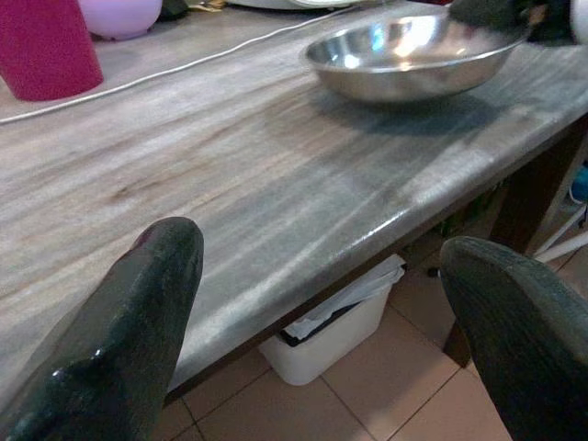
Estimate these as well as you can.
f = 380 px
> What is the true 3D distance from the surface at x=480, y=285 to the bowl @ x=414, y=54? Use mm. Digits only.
296
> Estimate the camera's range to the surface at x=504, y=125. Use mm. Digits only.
259
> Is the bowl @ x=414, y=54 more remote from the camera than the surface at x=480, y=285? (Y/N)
Y
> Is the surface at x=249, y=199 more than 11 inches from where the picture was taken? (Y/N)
N
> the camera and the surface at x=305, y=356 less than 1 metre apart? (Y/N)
Y
